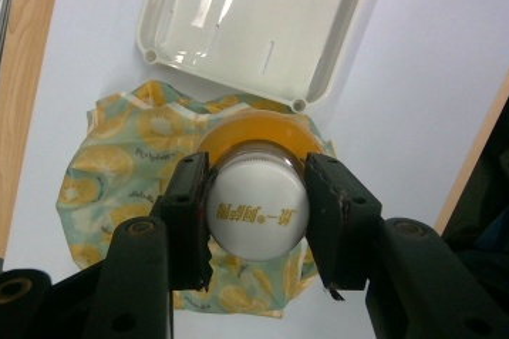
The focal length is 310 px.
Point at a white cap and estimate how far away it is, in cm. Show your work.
Position in the image: (256, 204)
Opposite edges: (257, 153), (257, 259)
Size in pixels = 259 - 153 = 106 px
Actual size ≈ 3.2 cm
Distance from the camera = focal length * actual size / size in pixels = 310 * 3.2 / 106 = 9.4 cm
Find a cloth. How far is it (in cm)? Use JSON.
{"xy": [149, 123], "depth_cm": 25.8}
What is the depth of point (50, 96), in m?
0.380
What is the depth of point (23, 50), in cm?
39.4
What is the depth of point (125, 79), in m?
0.363
